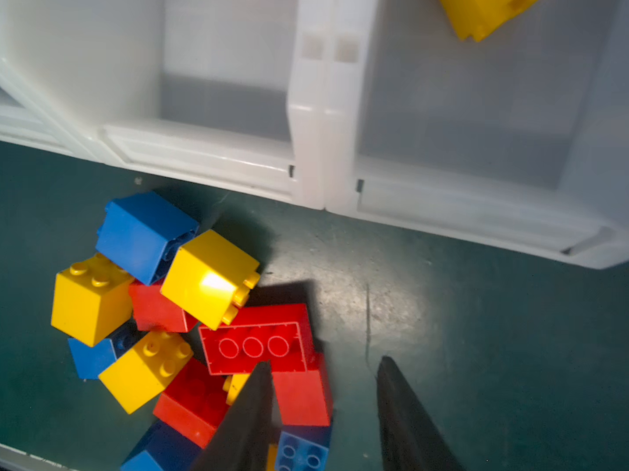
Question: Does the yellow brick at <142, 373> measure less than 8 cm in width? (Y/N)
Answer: Y

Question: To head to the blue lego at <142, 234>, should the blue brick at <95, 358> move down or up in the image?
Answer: Up

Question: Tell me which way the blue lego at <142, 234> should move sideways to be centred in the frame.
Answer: Right

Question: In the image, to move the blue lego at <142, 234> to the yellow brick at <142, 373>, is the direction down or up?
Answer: Down

